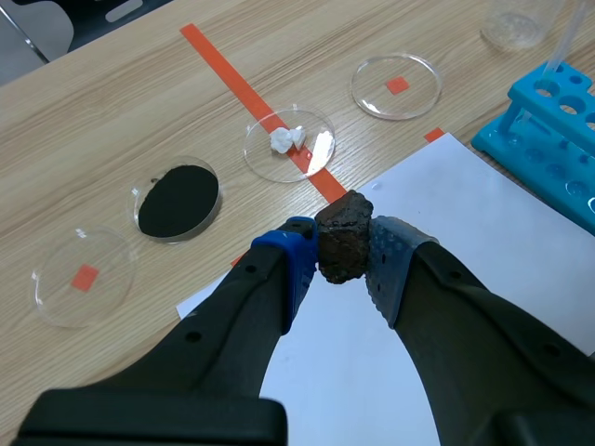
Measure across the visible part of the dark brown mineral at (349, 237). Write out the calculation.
Physical size ~ 1.9 cm
Edge pixels: (318, 237), (369, 237)
Apparent size = 369 - 318 = 51 px
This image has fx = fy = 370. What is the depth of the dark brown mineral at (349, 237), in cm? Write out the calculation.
Depth = focal length * physical size / apparent size = 370 * 1.9 / 51 = 13.8 cm
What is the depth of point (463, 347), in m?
0.090
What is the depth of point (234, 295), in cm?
9.0
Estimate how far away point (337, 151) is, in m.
0.355
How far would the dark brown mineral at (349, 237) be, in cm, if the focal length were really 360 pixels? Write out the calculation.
Depth = focal length * physical size / apparent size = 360 * 1.9 / 51 = 13.4 cm
